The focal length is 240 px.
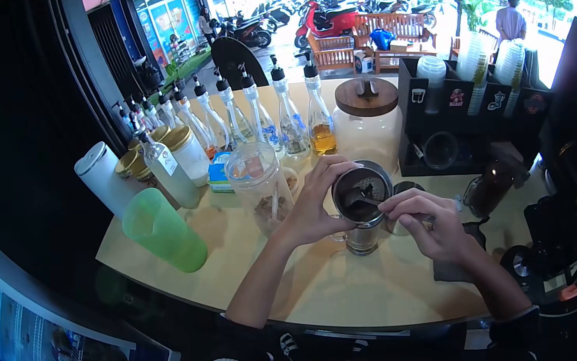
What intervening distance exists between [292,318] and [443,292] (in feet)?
0.937

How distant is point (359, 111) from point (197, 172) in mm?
447

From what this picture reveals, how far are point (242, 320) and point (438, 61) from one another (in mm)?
584

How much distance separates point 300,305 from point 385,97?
0.415 meters

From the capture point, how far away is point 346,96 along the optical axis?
0.420m

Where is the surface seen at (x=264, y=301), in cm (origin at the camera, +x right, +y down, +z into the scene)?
(-3.9, 17.8, 32.2)

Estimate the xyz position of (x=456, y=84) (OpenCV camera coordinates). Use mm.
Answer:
(322, -184, 351)

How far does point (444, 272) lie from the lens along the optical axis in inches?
13.58

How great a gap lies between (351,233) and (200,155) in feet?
1.421

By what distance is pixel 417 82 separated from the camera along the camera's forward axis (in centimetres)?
37.7

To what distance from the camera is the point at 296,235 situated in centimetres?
31.4

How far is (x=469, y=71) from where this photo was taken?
34.2 centimetres

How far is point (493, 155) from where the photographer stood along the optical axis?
37.6 centimetres

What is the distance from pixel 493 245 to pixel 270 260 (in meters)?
0.454

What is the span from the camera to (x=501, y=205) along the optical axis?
15.48 inches

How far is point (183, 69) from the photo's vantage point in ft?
15.497

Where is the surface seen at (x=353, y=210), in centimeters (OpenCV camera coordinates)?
(9.8, 4.6, 35.0)

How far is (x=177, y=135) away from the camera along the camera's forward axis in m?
0.595
